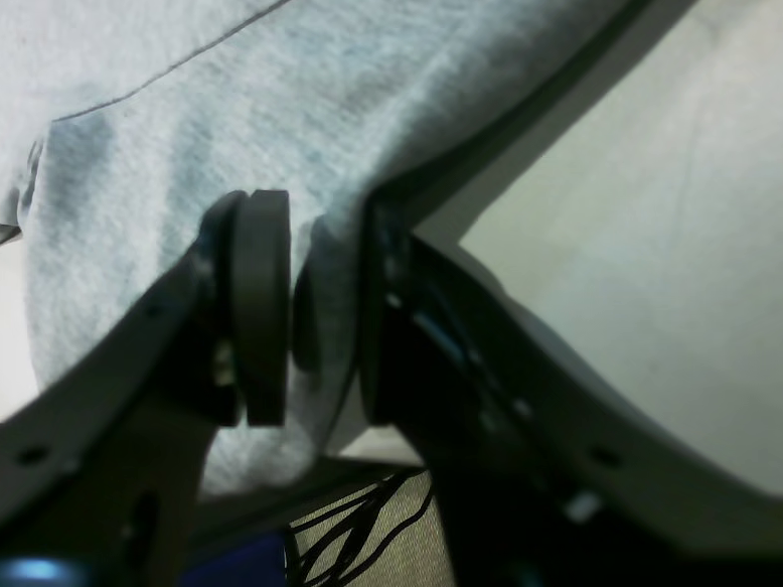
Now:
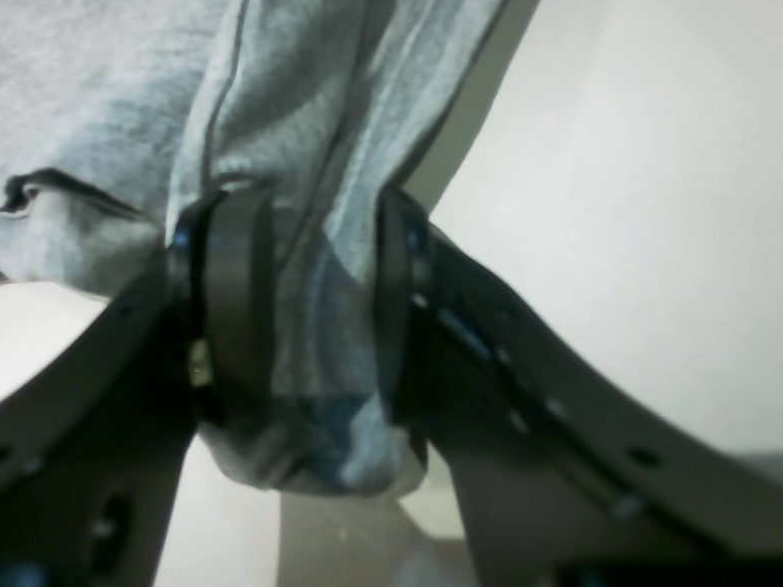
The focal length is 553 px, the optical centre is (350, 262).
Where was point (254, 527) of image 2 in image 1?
out of view
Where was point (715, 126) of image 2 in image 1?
out of view
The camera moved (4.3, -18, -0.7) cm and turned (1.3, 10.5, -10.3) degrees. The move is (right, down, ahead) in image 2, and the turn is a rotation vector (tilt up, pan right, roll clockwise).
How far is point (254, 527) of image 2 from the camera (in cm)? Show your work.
Same point in image 1: out of view, so can't triangulate
Depth ≈ 11.7 cm
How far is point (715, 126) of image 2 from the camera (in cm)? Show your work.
Same point in image 1: out of view, so can't triangulate
Depth ≈ 8.9 cm
